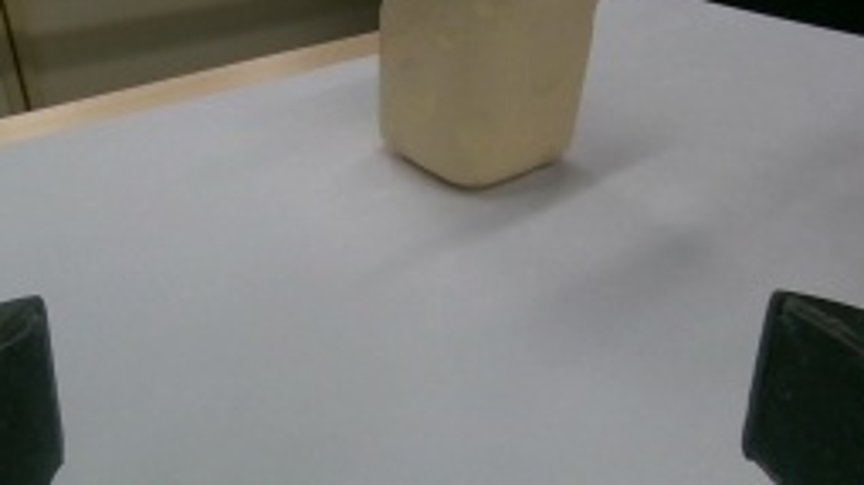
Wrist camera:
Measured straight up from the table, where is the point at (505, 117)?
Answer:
Its height is 4.0 cm.
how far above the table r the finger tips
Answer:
The drop is 10.0 cm.
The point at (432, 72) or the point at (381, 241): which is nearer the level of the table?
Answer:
The point at (381, 241) is lower.
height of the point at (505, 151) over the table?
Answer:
It's 2.3 cm up.
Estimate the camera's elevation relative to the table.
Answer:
It's 17.1 cm up.
